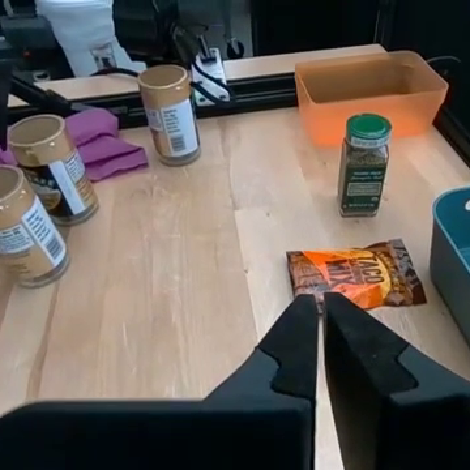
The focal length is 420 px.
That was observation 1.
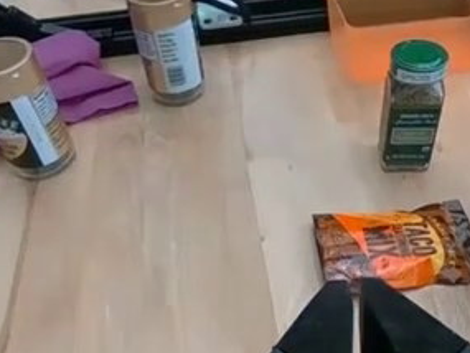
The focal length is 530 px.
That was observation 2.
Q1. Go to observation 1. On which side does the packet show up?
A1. right

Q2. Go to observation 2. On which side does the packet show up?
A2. right

